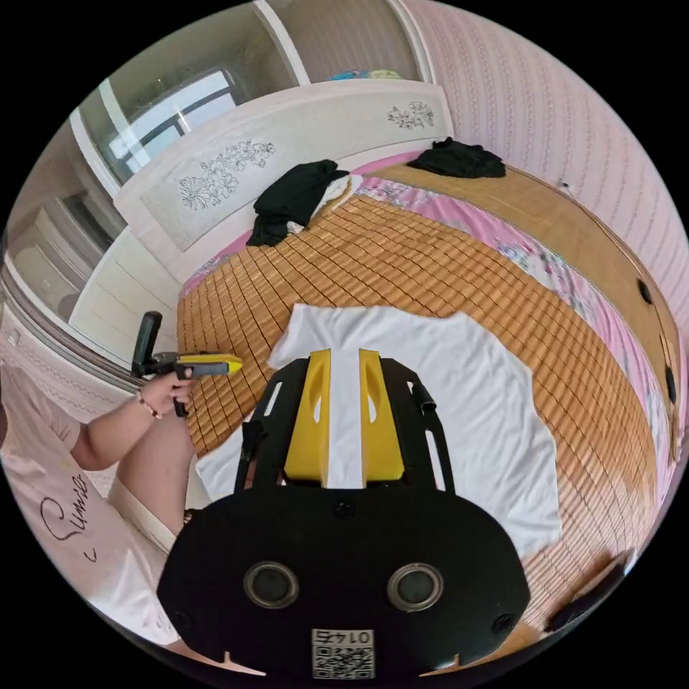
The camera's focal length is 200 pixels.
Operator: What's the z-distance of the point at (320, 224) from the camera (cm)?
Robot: Around 55.1cm.
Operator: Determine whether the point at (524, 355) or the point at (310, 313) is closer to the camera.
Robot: The point at (524, 355).
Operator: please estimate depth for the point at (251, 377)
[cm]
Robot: Around 36.3cm.
